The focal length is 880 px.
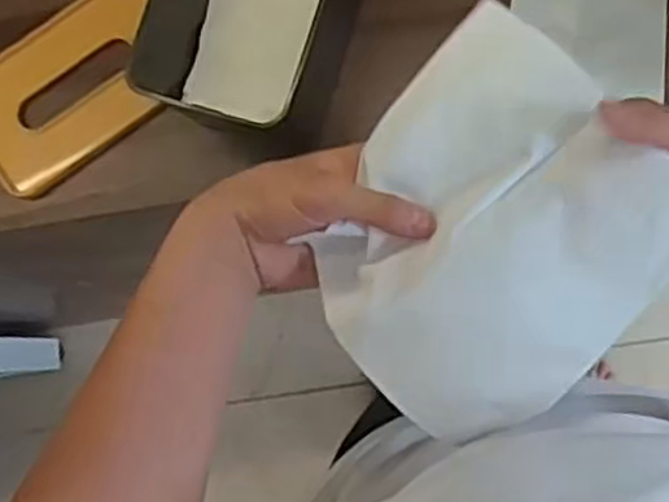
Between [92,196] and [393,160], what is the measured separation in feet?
1.302

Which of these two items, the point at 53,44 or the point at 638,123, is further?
the point at 53,44

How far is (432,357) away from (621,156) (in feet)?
0.454

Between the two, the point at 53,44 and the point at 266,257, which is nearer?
the point at 266,257

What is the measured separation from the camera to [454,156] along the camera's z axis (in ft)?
1.502

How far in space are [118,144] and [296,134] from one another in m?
0.162

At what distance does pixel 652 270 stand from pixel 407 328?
12.5cm

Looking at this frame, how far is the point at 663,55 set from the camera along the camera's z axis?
65.7 centimetres

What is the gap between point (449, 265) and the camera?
441 mm

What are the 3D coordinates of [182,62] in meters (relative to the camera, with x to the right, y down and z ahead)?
(-0.114, -0.148, 0.717)

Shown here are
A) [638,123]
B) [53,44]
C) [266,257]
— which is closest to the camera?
[638,123]

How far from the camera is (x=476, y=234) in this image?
1.451 feet

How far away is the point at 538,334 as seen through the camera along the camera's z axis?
419mm

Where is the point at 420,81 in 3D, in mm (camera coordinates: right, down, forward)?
(48, -93, 479)

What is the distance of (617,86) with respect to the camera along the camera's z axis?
0.659 meters

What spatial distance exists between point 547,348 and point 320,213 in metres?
0.133

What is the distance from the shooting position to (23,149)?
813mm

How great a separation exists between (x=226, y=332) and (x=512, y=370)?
0.143 m

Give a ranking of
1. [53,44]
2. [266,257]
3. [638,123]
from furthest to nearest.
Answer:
[53,44] > [266,257] > [638,123]

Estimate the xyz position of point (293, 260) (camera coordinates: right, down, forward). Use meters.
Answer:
(-0.020, 0.005, 0.491)

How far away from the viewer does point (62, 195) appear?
2.570ft

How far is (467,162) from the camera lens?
454mm

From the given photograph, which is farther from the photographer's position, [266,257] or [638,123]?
[266,257]
